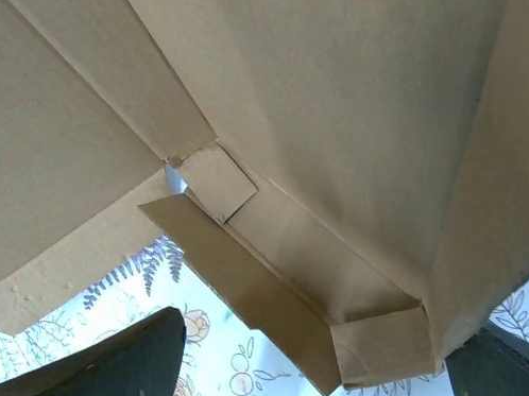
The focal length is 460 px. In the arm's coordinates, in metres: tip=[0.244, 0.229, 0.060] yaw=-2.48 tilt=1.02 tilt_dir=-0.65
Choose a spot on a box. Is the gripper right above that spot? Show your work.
Box: pixel (36, 118)
Going straight down, the gripper lands at: (355, 310)
Gap right in the image ~ -0.091 m
Gap up in the image ~ 0.068 m
Image right, in the arm's axes = (cos(yaw), sin(yaw)) = (cos(-2.48), sin(-2.48)) = (-0.789, -0.614)
Image up, in the arm's axes = (-sin(yaw), cos(yaw)) = (0.614, -0.789)
Move = gap right * image right + gap up * image up = -0.091 * (-0.789, -0.614) + 0.068 * (0.614, -0.789) = (0.114, 0.002) m
Goal = tip + move = (0.244, 0.229) + (0.114, 0.002) = (0.358, 0.231) m
Length of the move = sqrt(0.114**2 + 0.002**2) = 0.114 m
Lined up (within 0.02 m)? 0.114 >= 0.02, so no
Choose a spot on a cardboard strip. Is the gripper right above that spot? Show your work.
Cardboard strip: pixel (258, 296)
Going straight down, the gripper lands at: (355, 310)
Gap right in the image ~ -0.039 m
Gap up in the image ~ 0.007 m
Image right, in the arm's axes = (cos(yaw), sin(yaw)) = (cos(-2.48), sin(-2.48)) = (-0.789, -0.614)
Image up, in the arm's axes = (-sin(yaw), cos(yaw)) = (0.614, -0.789)
Move = gap right * image right + gap up * image up = -0.039 * (-0.789, -0.614) + 0.007 * (0.614, -0.789) = (0.035, 0.018) m
Goal = tip + move = (0.244, 0.229) + (0.035, 0.018) = (0.279, 0.247) m
Length of the move = sqrt(0.035**2 + 0.018**2) = 0.039 m
Lined up (within 0.02 m)? 0.039 >= 0.02, so no
